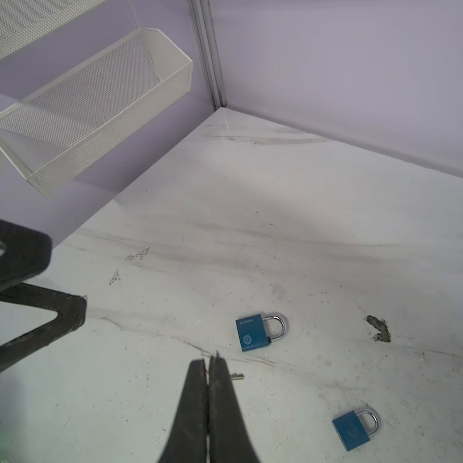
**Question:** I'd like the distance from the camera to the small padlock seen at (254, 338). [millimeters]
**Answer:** It's 327 mm away.

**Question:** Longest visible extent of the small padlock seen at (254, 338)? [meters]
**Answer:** close to 0.064 m

